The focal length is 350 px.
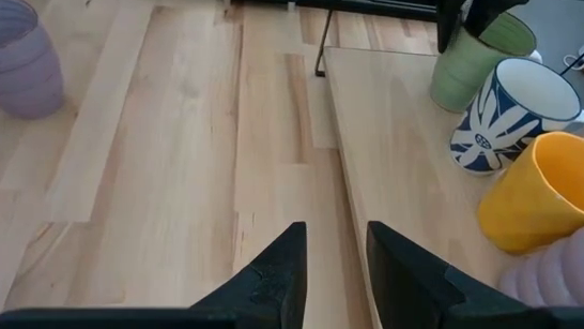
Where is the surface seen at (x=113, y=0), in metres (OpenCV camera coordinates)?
(-0.270, -0.248, 0.546)

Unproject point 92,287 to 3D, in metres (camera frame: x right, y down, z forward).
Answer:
(-0.176, 0.109, 0.310)

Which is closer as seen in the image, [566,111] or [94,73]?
[566,111]

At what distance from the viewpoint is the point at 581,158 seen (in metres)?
0.30

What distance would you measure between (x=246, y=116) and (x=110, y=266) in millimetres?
228

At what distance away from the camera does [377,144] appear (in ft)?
1.29

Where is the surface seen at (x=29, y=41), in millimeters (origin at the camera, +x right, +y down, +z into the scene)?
(-245, -115, 338)

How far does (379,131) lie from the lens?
0.41m

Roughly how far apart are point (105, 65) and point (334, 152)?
318 millimetres

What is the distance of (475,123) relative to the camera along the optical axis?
351 mm

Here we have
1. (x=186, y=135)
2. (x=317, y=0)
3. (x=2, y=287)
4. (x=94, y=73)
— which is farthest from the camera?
(x=317, y=0)

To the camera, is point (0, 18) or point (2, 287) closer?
point (2, 287)

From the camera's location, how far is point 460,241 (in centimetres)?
33.6

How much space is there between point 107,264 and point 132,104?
201 mm

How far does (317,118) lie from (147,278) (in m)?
0.28

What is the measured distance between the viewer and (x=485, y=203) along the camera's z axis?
1.131 feet

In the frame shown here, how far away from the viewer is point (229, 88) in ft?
1.55

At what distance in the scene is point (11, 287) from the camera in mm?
302

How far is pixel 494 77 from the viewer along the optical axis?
0.32m

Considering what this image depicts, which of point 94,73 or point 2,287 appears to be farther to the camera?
point 94,73

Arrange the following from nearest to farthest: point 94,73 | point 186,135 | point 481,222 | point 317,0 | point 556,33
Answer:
point 481,222, point 186,135, point 94,73, point 317,0, point 556,33

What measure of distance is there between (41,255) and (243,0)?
0.47 m

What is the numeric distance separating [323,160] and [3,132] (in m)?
0.35
